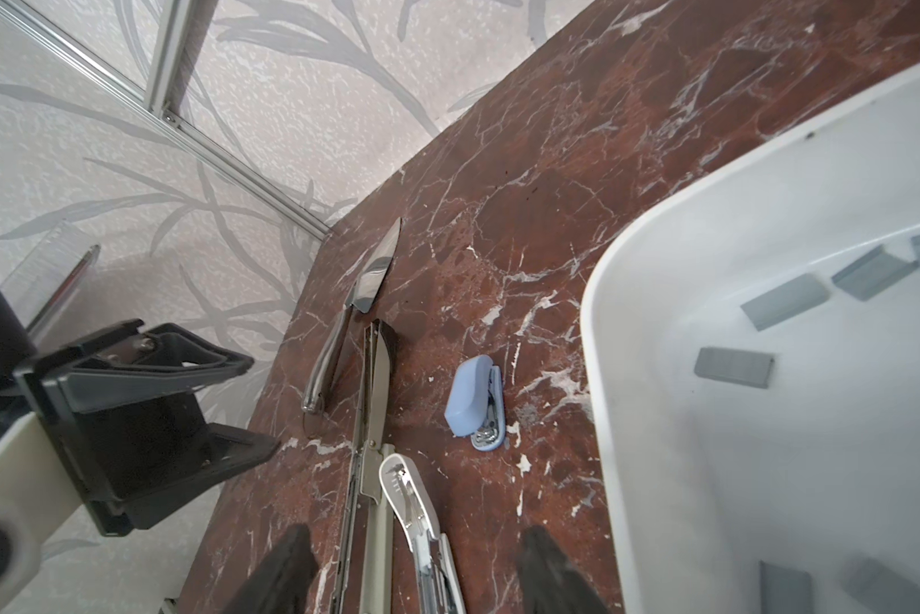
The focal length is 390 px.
After rotating the image 180 degrees, would the small white stapler at pixel (425,545) be shown higher than the steel knife at pixel (371,281)? yes
To close the horizontal gap between the steel knife at pixel (371,281) and the gripper by moving only the steel knife at pixel (371,281), should it be shifted right or left? right
Sorting objects by depth in ascending order, with depth measured from the camera, which comes first, the steel knife at pixel (371,281) or the small white stapler at pixel (425,545)? the small white stapler
If a photographer sorted just the steel knife at pixel (371,281) and the small white stapler at pixel (425,545) into near and far layers, would the steel knife at pixel (371,281) go in the foreground or the background? the background
